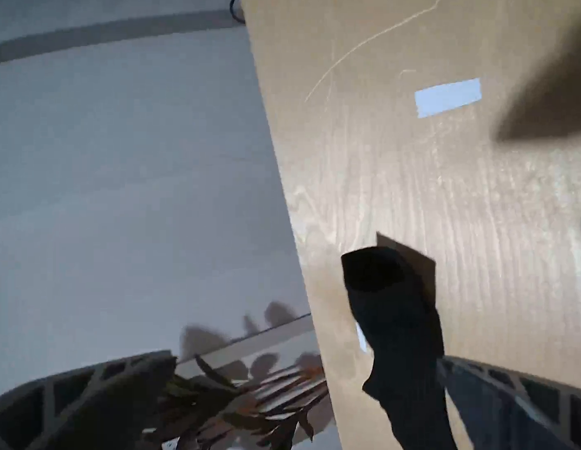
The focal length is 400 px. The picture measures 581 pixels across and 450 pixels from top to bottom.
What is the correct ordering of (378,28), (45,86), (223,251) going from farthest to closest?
(223,251), (45,86), (378,28)

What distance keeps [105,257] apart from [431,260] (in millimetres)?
1590

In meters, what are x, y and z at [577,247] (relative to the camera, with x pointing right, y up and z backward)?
(0.120, -0.008, -0.154)

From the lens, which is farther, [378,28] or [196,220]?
[196,220]

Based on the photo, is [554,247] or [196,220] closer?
[554,247]

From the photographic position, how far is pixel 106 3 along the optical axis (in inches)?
61.05

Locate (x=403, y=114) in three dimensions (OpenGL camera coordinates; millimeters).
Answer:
(65, 65, -231)

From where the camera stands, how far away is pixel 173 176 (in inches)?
65.94

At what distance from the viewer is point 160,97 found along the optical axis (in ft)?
4.843

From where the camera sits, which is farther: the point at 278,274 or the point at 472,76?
the point at 278,274

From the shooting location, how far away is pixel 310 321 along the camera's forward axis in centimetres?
183.7

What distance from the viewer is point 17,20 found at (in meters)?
1.429

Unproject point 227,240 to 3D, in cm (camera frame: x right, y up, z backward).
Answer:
(-28.3, -6.5, -178.0)

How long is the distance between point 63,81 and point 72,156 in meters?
0.261

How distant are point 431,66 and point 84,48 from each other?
151.5cm

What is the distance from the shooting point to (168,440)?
1.384 meters

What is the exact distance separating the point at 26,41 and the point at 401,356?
1.802 metres

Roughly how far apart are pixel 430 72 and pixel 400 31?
0.032 m

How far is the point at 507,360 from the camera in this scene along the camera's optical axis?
0.664 ft

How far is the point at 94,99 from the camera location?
138.8 cm

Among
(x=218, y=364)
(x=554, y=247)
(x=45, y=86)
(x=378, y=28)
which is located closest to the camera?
(x=554, y=247)

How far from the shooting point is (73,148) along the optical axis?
4.493ft

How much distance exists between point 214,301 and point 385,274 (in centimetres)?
160.0
